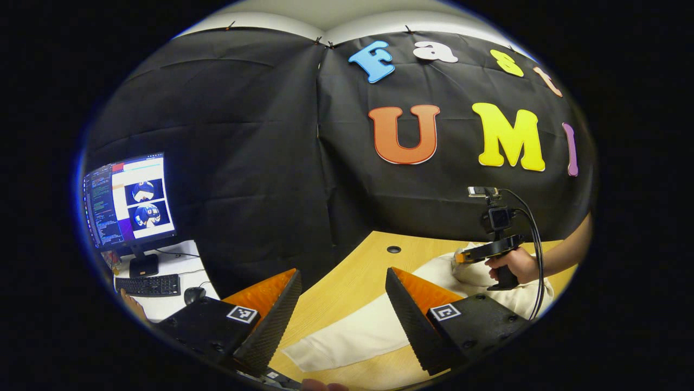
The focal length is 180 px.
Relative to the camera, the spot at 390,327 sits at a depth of 24 cm.
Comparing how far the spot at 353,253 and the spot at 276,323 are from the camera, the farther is the spot at 353,253.
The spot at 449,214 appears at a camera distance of 62 cm.
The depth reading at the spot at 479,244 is 52 cm.
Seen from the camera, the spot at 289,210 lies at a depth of 74 cm.
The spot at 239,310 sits 6 cm from the camera.
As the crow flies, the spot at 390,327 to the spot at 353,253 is 33 cm.
